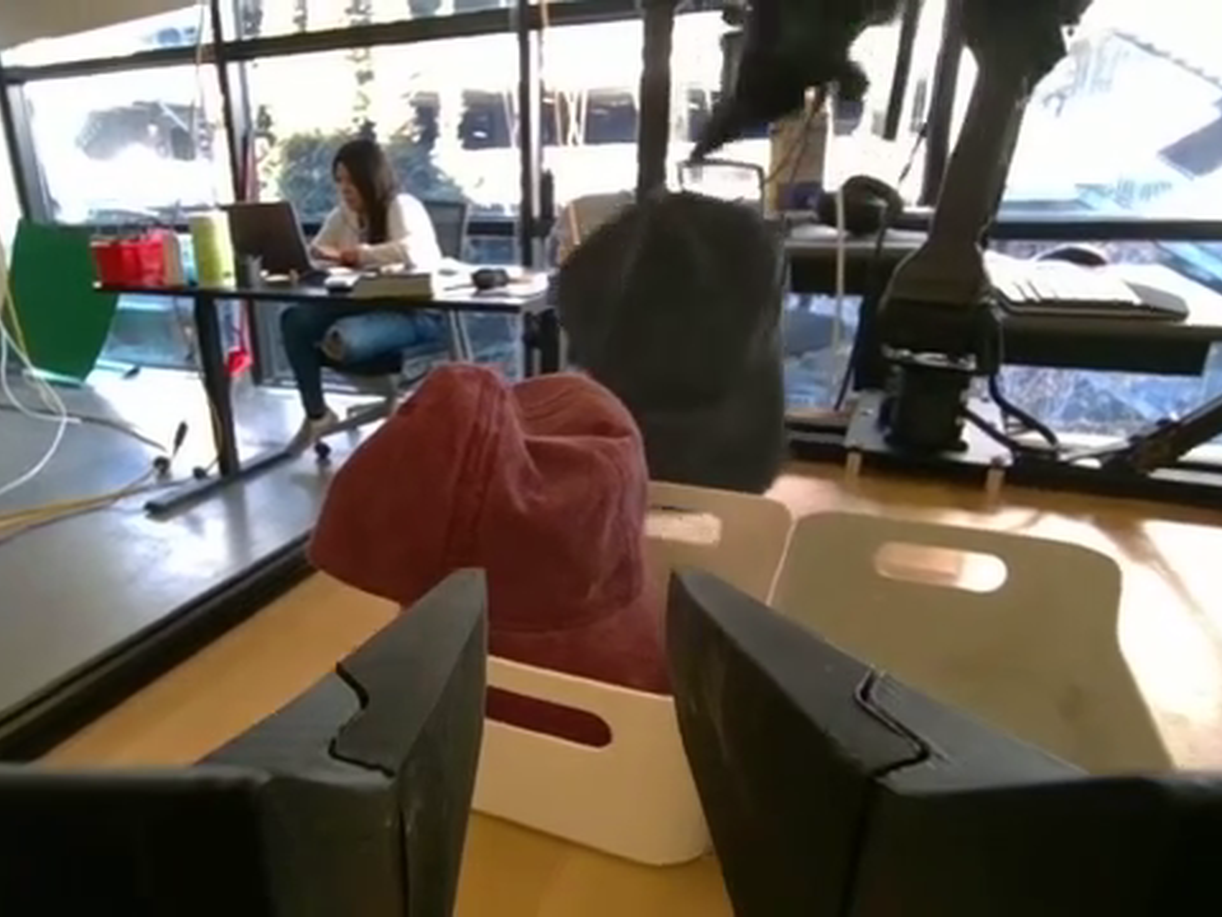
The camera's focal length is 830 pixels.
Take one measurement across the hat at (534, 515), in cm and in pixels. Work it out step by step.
Actual size ≈ 13.7 cm
Edge pixels: (337, 471), (642, 540)
Size in pixels = √((642 − 337)² + (540 − 471)²) = 313 px
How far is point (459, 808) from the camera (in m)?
0.083
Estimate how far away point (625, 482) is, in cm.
35.8
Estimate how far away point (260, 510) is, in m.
2.699
